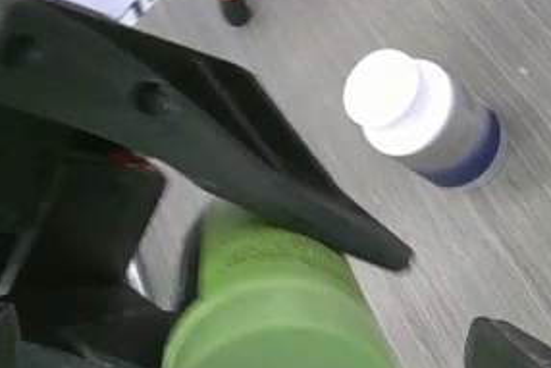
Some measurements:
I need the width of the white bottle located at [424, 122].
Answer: ~46 mm
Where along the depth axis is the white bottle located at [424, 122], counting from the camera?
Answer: ~400 mm
